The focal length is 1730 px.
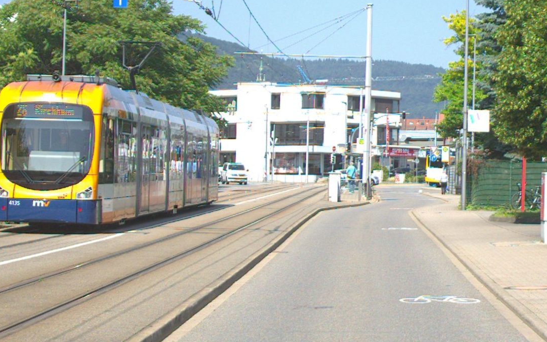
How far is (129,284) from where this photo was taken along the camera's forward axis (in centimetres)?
2032

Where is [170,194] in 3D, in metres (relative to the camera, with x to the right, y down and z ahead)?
(-2.67, 0.62, 45.25)

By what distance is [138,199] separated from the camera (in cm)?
3942

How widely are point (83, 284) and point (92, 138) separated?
1816 centimetres

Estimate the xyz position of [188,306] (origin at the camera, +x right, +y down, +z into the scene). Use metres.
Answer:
(-0.87, 1.39, 17.91)

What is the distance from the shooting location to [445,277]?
986 inches

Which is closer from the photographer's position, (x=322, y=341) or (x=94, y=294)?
(x=322, y=341)

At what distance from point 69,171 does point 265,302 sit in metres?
17.2

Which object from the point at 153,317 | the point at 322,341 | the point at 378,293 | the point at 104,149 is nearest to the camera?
the point at 322,341

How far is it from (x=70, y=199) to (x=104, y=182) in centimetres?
79

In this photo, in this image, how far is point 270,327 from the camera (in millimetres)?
16773

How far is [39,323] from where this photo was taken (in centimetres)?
1534

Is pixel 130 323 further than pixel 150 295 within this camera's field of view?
No

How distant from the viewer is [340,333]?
16.2 meters

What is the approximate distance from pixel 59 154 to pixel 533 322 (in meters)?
21.2

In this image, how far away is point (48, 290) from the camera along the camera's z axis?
63.1ft

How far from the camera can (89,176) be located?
36799 mm

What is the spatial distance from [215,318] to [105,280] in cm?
371

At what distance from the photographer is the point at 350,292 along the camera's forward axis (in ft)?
71.3

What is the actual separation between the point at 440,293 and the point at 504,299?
4.73 ft

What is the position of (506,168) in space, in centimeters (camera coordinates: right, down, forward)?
(872, -10, 6440)

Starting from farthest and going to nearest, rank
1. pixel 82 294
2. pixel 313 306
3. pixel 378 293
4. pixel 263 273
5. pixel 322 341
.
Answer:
pixel 263 273
pixel 378 293
pixel 313 306
pixel 82 294
pixel 322 341

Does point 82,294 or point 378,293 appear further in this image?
point 378,293
